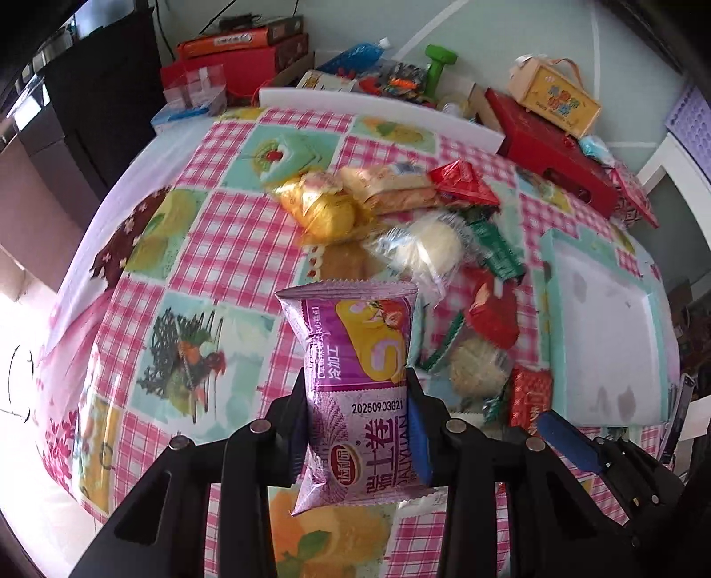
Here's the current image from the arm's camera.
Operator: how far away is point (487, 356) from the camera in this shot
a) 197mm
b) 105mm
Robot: a
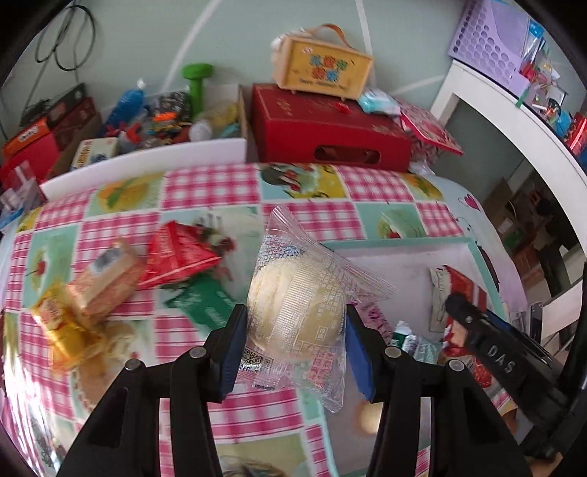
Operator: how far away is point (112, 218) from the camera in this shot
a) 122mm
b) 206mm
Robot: b
